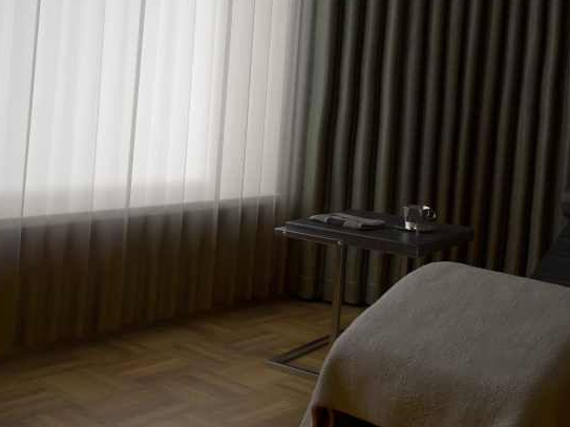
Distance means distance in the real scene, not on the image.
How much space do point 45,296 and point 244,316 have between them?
95 cm

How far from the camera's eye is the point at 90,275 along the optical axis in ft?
11.5

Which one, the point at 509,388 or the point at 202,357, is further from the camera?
the point at 202,357

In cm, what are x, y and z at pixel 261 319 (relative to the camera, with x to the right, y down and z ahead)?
(-9, 44, 399)

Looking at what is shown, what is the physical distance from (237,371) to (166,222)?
723 millimetres

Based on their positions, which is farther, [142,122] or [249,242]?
[249,242]

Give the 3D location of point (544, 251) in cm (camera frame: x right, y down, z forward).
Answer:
(122, 18, 439)

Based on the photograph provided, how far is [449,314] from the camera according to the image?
2516 mm

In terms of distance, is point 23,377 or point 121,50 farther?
point 121,50

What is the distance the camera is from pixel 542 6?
4.16 metres

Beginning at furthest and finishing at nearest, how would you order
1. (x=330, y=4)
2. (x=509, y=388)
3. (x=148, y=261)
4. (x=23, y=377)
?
(x=330, y=4), (x=148, y=261), (x=23, y=377), (x=509, y=388)

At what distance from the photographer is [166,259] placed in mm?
3758

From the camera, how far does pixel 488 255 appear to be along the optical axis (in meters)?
4.40

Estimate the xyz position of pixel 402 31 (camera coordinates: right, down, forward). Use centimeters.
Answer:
(54, -83, 416)

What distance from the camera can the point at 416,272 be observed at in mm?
2761

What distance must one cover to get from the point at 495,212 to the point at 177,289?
154cm

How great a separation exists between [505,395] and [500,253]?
2315 mm

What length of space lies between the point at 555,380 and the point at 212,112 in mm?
1985

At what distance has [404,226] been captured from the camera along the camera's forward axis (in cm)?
339

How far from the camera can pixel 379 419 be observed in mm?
2400

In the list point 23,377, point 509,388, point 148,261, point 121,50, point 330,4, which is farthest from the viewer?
point 330,4

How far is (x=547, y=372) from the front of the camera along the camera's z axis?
224cm

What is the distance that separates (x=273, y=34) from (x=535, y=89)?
1288mm
